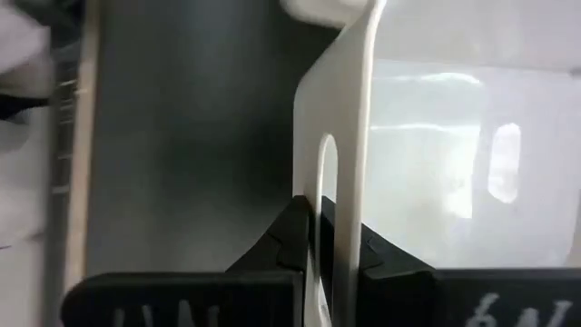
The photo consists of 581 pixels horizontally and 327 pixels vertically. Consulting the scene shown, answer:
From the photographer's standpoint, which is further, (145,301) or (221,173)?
(221,173)

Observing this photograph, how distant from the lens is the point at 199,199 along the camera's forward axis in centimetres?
22.9

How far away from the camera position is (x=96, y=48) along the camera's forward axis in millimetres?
208

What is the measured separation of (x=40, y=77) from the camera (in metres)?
0.20

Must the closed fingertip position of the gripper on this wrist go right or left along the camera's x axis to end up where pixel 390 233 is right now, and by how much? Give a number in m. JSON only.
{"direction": "right", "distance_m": 0.060}

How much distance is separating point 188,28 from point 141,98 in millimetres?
64

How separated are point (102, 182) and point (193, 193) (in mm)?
64

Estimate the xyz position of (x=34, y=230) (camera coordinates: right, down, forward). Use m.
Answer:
(-0.175, 0.046, 0.202)

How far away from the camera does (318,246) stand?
95 mm

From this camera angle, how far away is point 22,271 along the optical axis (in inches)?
7.94

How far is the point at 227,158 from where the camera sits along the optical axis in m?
0.23

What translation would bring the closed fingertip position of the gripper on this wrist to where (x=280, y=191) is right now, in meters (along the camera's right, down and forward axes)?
(-0.018, 0.004, 0.135)

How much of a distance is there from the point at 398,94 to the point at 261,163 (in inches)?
4.47

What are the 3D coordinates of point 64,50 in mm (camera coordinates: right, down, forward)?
(-155, -78, 203)

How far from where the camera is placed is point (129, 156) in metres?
0.22

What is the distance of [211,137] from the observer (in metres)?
0.23

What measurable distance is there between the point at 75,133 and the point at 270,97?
0.468 ft

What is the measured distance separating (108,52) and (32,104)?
6.2 cm

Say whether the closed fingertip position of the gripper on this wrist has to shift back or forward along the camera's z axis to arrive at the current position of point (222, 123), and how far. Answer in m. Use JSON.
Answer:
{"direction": "forward", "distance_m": 0.123}

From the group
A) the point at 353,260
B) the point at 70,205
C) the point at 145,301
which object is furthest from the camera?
the point at 70,205

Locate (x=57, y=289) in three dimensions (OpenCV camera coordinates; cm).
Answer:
(-16.3, 8.8, 20.6)

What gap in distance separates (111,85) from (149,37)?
0.04m

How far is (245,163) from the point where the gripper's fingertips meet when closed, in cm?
13.7

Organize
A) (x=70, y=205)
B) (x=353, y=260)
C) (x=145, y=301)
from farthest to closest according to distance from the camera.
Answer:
1. (x=70, y=205)
2. (x=353, y=260)
3. (x=145, y=301)

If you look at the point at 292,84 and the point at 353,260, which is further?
the point at 292,84

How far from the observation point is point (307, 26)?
24.6cm

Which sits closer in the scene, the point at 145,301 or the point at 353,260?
the point at 145,301
